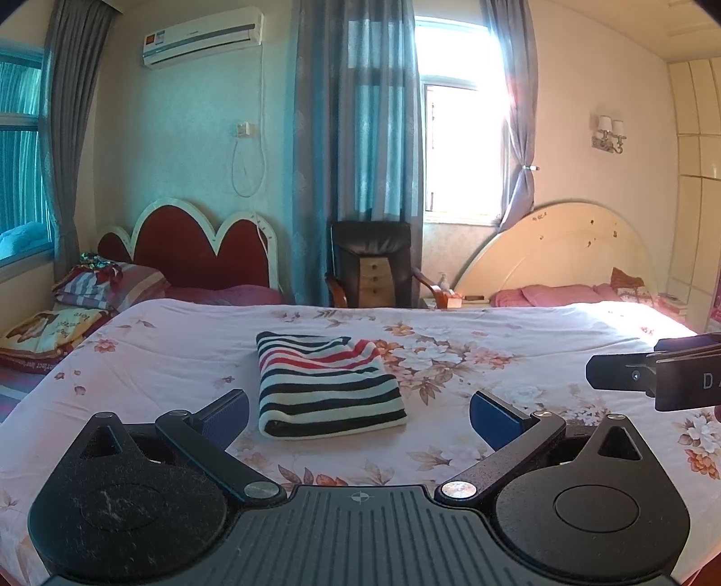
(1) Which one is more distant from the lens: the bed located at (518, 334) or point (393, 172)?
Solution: point (393, 172)
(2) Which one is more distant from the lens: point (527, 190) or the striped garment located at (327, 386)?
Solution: point (527, 190)
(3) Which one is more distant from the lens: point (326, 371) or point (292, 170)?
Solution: point (292, 170)
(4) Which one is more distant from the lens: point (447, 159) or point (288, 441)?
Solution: point (447, 159)
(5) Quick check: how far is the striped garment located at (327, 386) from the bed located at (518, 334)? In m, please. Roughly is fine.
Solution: 0.5 metres
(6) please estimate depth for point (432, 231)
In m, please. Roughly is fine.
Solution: 2.0 metres
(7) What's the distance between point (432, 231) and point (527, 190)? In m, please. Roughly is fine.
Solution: 0.7 metres
